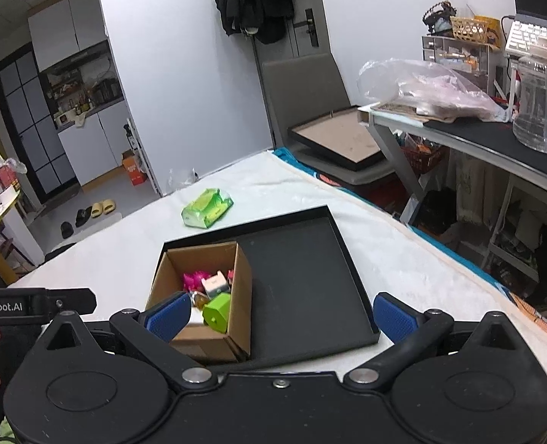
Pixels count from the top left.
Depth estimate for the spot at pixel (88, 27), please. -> 1.860 meters
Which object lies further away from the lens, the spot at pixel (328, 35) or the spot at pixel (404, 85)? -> the spot at pixel (328, 35)
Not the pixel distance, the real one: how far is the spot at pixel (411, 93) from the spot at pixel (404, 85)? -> 0.025 meters
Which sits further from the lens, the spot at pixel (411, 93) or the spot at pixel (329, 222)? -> the spot at pixel (329, 222)
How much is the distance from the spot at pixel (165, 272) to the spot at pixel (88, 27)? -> 2.938 meters
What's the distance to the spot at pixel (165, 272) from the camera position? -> 0.511 meters
